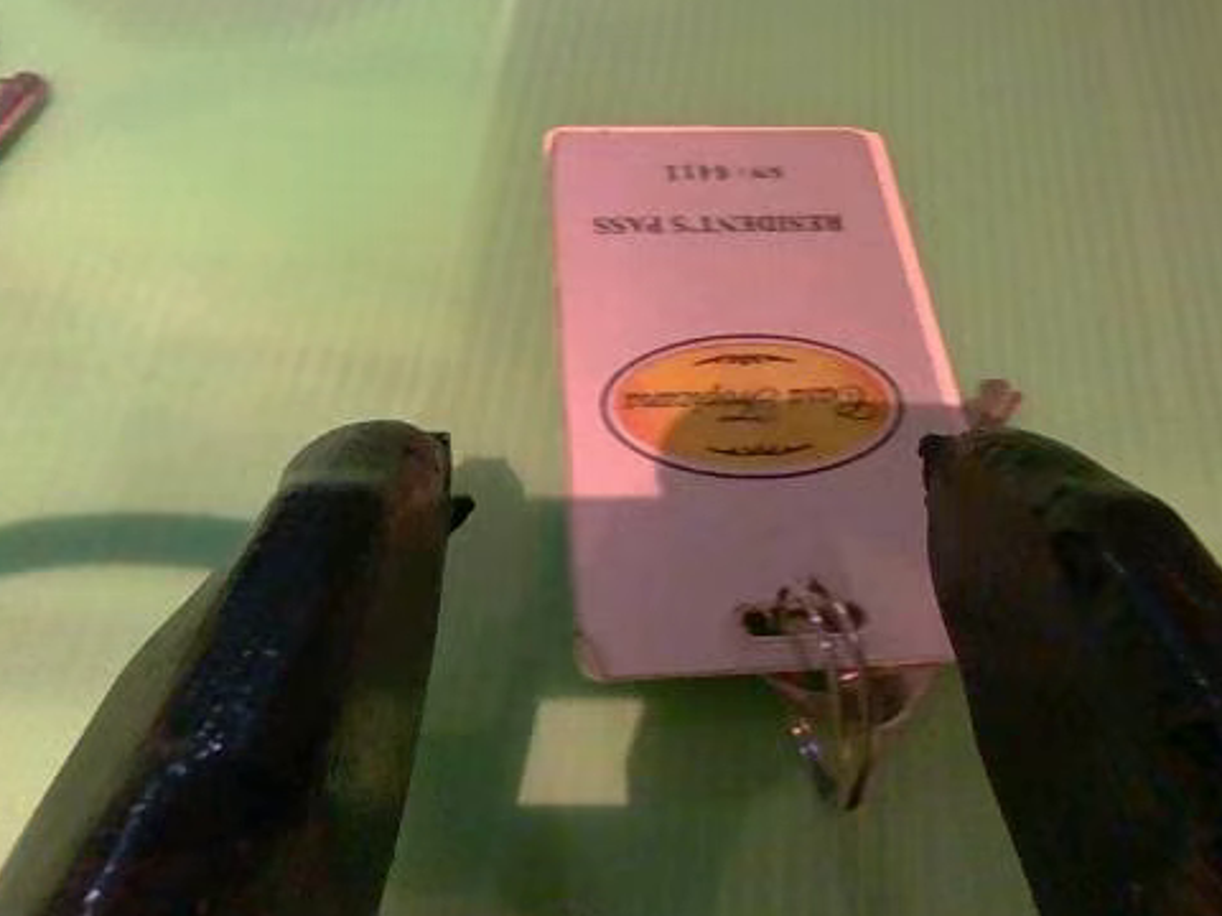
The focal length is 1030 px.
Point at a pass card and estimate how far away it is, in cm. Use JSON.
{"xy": [744, 385], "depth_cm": 12.3}
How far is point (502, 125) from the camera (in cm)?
14.7
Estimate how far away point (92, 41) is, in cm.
14.9
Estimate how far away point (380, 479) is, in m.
0.08
